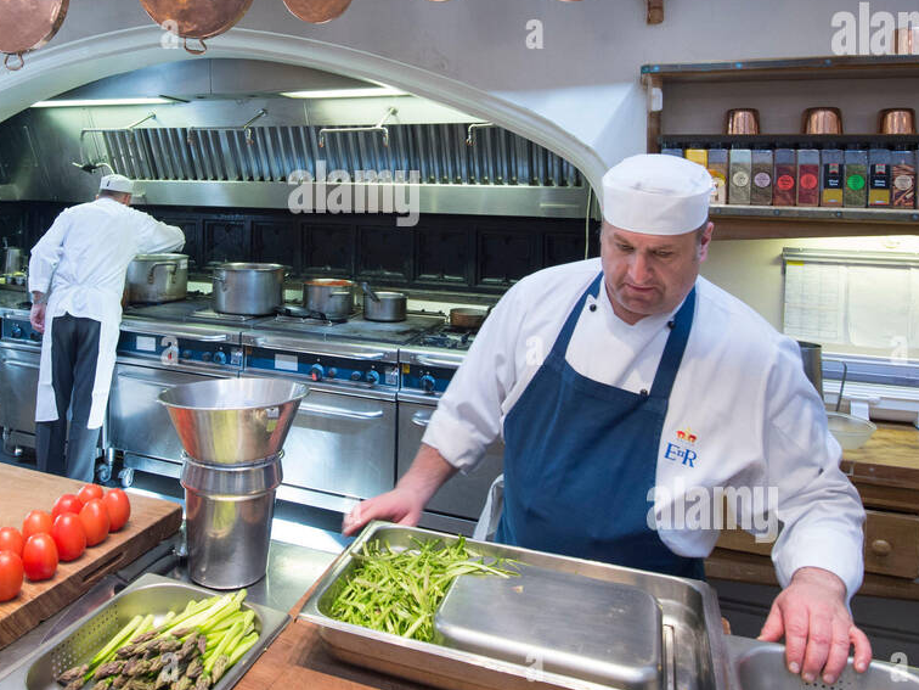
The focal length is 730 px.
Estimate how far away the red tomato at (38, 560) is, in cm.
160.4
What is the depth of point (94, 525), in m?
1.783
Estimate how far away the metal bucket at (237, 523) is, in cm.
170.6
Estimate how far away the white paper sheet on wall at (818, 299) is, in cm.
322.7
